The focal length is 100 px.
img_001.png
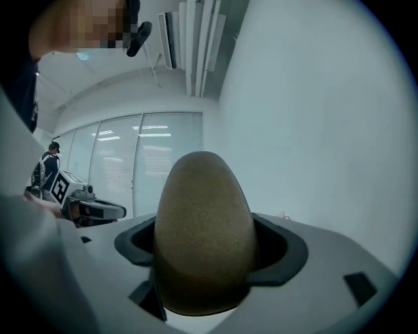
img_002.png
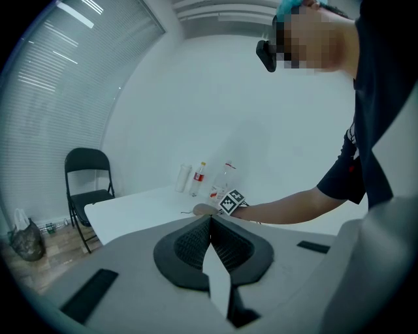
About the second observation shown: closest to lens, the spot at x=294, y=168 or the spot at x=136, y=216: The spot at x=136, y=216.
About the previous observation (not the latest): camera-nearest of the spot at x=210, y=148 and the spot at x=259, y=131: The spot at x=259, y=131.
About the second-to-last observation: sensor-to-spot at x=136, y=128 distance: 1.46m.
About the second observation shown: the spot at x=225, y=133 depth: 0.65m.
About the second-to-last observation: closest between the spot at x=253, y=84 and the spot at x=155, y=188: The spot at x=253, y=84.
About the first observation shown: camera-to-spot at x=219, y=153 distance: 1.53m.
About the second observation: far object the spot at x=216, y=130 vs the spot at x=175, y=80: The spot at x=175, y=80.
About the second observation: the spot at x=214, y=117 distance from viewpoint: 0.67m.
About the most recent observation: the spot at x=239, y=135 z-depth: 0.63m.
